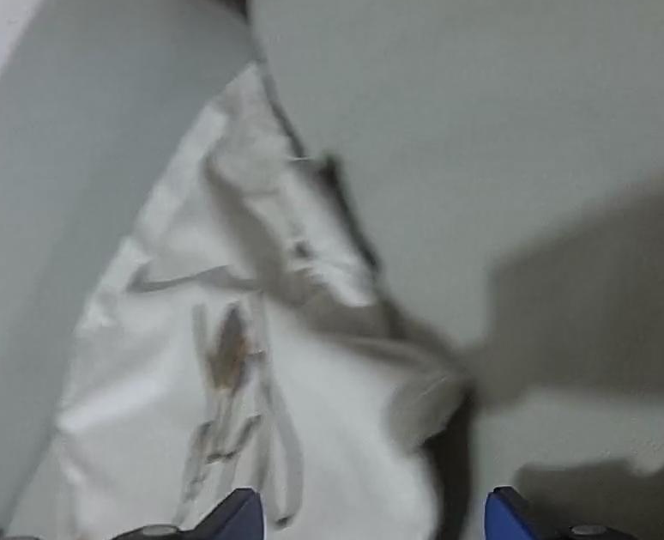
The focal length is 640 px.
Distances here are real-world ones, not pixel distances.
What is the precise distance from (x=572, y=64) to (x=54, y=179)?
0.561m

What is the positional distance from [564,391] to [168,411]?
0.332m

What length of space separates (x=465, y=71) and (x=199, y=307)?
0.300 m

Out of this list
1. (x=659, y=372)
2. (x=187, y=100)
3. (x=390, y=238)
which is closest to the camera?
(x=659, y=372)

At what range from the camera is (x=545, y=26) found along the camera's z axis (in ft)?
0.528

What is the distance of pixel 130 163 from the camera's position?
0.581 m

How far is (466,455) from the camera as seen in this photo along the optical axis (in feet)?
0.578

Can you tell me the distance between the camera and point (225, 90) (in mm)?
550

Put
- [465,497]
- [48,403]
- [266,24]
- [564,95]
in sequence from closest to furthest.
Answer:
[564,95] → [465,497] → [266,24] → [48,403]

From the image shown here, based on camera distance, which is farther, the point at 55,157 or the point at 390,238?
the point at 55,157

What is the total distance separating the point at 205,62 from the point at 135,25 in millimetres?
77

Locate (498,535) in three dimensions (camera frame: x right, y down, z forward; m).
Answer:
(0.031, 0.050, 0.111)

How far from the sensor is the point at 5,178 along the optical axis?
603 millimetres

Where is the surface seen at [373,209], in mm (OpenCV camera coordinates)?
(16, -23, 241)

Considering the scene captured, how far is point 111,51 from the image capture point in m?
0.545

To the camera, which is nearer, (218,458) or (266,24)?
(218,458)

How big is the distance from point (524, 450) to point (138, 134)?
0.508 m

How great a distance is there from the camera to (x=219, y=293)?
1.400 feet

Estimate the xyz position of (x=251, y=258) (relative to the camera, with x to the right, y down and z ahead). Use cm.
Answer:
(-5.2, -0.8, 41.0)

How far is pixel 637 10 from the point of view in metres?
0.132

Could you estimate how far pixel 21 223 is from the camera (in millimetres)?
618

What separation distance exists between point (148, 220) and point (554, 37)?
0.499 m

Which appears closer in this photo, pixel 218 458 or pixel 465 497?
pixel 465 497
